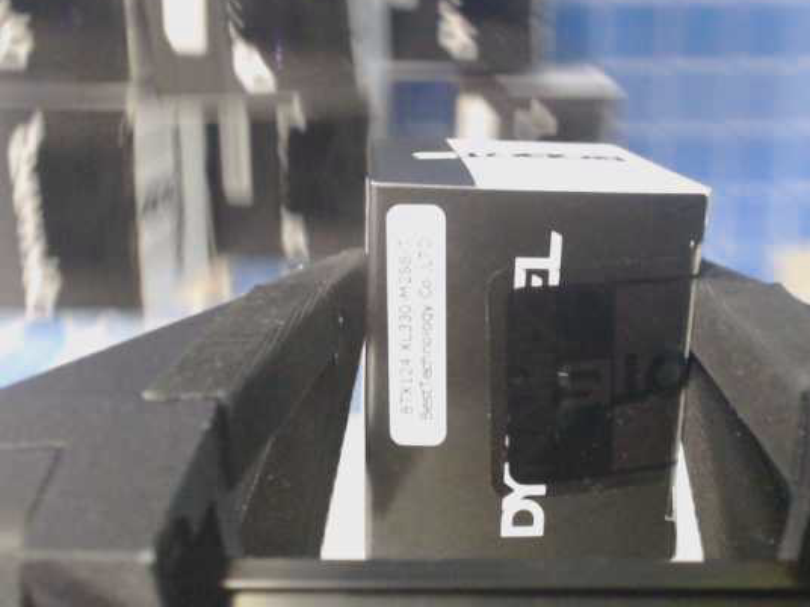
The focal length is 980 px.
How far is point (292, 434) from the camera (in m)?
0.13
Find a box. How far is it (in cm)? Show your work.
Position in the image: (535, 263)
Edge pixels: (367, 348), (686, 348)
Apparent size = 686 - 367 = 319 px
Physical size ≈ 4.5 cm
Depth = focal length · physical size / apparent size = 980 · 4.5 / 319 = 13.8 cm
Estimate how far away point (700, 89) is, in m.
0.34
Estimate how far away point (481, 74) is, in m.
0.28
